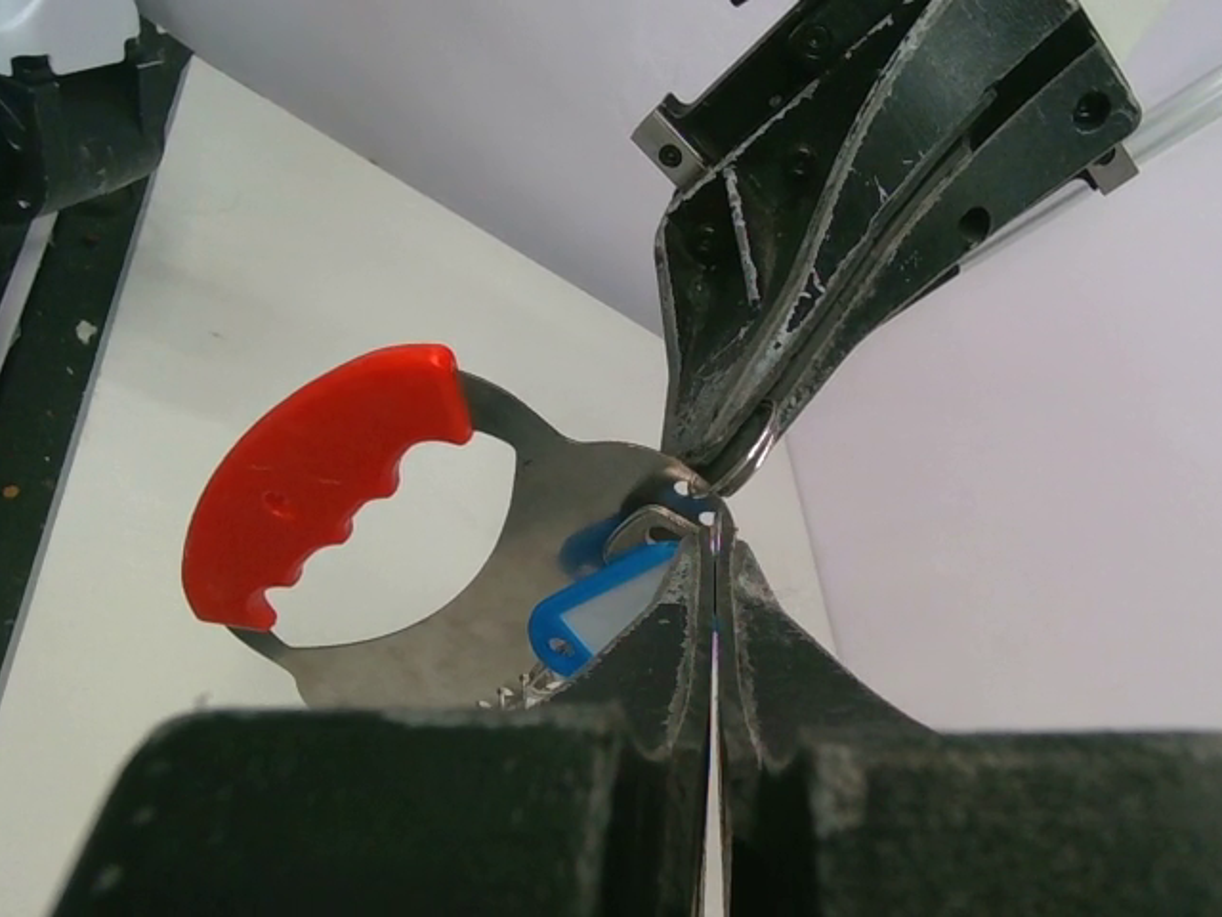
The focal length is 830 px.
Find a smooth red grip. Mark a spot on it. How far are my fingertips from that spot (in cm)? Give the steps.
Where the fingertips would meet: pixel (714, 552), depth ~ 14.9 cm
Smooth red grip: pixel (314, 463), depth ~ 15.9 cm
Ahead = object depth - fingertip depth = 15.9 - 14.9 = 1.0 cm
Right of the fingertips ~ -7.8 cm
Down from the fingertips ~ -1.6 cm
Total distance = sqrt(ahead**2 + right**2 + down**2) = sqrt(1.0**2 + (-7.8)**2 + (-1.6)**2) = 8.0 cm
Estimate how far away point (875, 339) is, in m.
1.01
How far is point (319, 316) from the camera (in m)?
0.56
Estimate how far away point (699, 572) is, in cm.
12.1
